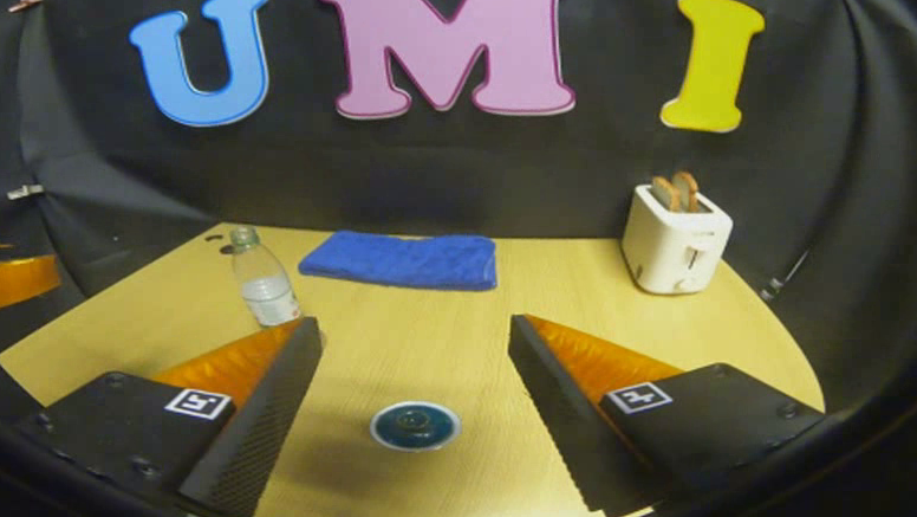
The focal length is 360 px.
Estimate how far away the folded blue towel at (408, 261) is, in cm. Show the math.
Real span ≈ 35.7 cm
Opposite edges: (304, 258), (495, 264)
Span in pixels = √((495 − 304)² + (264 − 258)²) = 191 px
Depth = focal length × real span ÷ span in pixels = 360 × 35.7 ÷ 191 = 67.3 cm
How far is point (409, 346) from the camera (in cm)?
46.1
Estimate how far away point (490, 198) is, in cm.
62.2
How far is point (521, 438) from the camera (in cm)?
28.6
